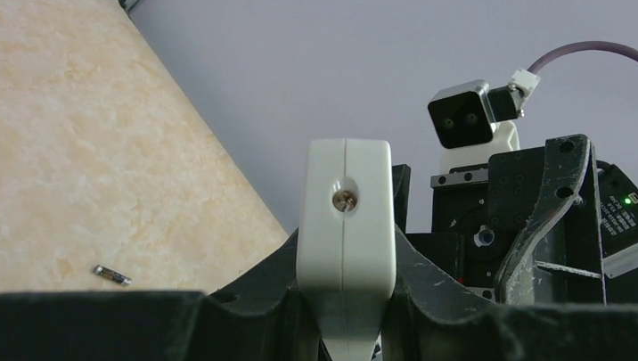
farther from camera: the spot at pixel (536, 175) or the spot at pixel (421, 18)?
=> spot at pixel (421, 18)
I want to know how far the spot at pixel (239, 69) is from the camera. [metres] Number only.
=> 0.847
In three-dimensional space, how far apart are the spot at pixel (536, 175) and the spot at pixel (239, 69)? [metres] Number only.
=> 0.734
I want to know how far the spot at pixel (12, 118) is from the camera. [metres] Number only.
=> 0.490
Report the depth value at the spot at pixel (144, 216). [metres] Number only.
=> 0.570
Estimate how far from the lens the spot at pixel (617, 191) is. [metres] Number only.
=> 0.248
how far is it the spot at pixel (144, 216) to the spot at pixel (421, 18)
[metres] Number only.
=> 0.591
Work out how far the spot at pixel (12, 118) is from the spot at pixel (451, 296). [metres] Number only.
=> 0.583
